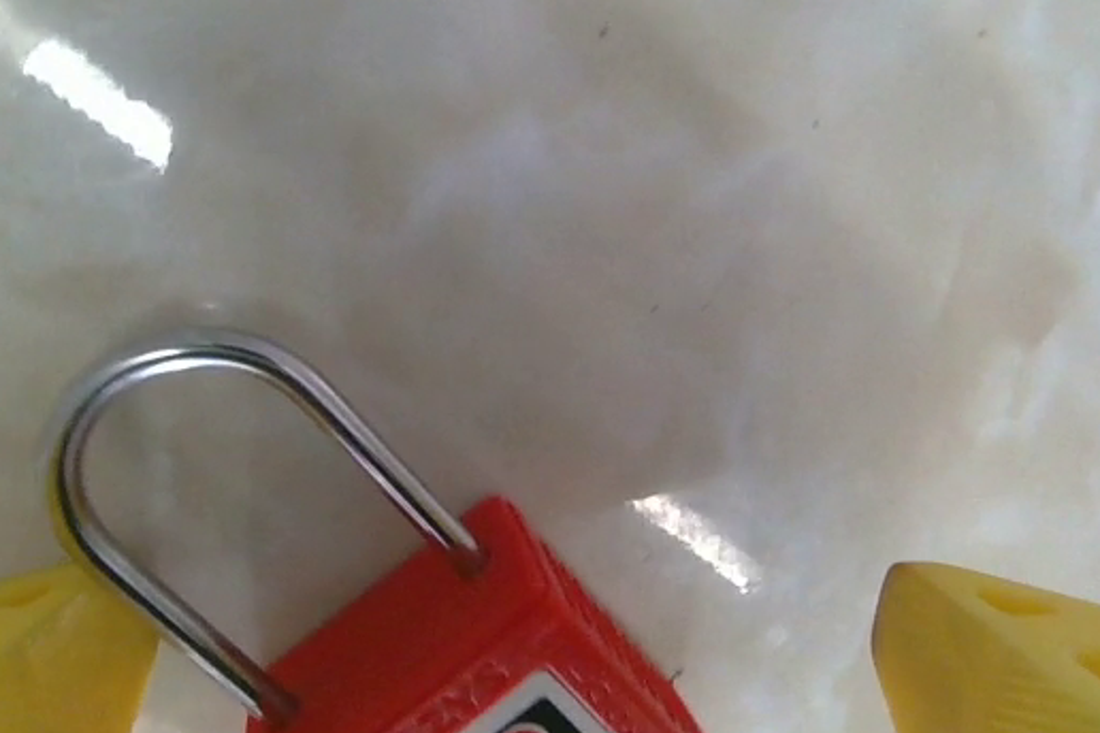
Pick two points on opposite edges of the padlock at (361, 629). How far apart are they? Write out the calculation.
Physical span ≈ 3.9 cm
Opposite edges: (248, 730), (507, 501)
Span in pixels = √((507 - 248)² + (730 - 501)²) = 346 px
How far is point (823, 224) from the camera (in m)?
0.103
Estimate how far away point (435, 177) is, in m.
0.091
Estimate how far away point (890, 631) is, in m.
0.093
